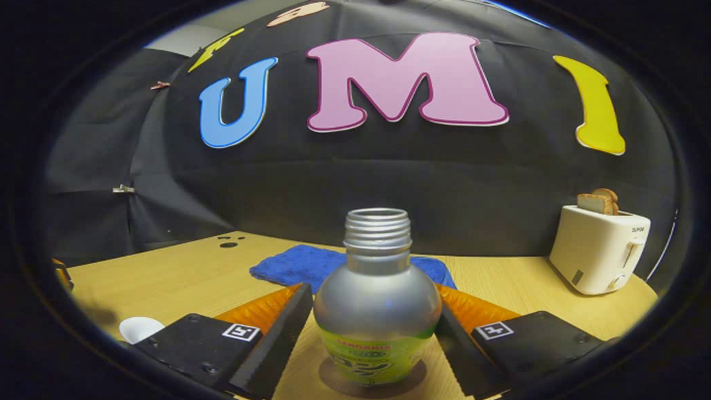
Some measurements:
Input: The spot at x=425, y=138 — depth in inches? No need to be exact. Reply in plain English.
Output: The distance between the lens and the spot at x=425, y=138 is 14in.
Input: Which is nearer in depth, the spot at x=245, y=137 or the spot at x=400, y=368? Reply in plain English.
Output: Out of the spot at x=245, y=137 and the spot at x=400, y=368, closest to the camera is the spot at x=400, y=368.
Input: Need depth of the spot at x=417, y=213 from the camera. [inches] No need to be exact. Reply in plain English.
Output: The depth of the spot at x=417, y=213 is 17in.
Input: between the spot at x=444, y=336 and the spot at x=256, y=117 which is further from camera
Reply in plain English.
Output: Comparing the spot at x=444, y=336 with the spot at x=256, y=117, the object at greater depth is the spot at x=256, y=117.
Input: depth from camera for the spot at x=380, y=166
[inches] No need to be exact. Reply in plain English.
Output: The spot at x=380, y=166 has a depth from the camera of 16in.
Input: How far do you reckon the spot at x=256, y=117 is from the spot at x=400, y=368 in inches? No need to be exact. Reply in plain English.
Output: As the crow flies, the spot at x=256, y=117 to the spot at x=400, y=368 is 22in.
